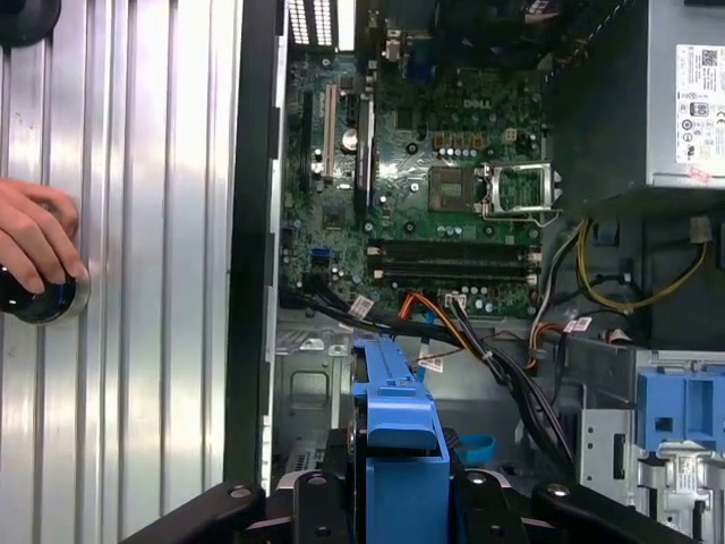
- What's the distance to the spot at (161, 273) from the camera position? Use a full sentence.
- From the viewpoint of this photo, the spot at (161, 273) is 43.4 centimeters away.
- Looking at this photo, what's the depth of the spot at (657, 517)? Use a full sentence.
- Along the camera's viewing axis, the spot at (657, 517) is 28.1 centimeters out.
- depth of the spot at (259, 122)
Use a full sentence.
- Measured from the camera, the spot at (259, 122) is 26.3 centimeters away.
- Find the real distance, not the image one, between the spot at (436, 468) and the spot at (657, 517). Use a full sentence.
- Measured in 3D, the distance from the spot at (436, 468) to the spot at (657, 517) is 25.9 centimeters.
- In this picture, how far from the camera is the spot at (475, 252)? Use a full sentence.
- The depth of the spot at (475, 252) is 41.8 centimeters.
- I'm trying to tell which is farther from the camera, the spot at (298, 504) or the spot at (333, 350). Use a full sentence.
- Of the spot at (298, 504) and the spot at (333, 350), the camera is farther from the spot at (333, 350).
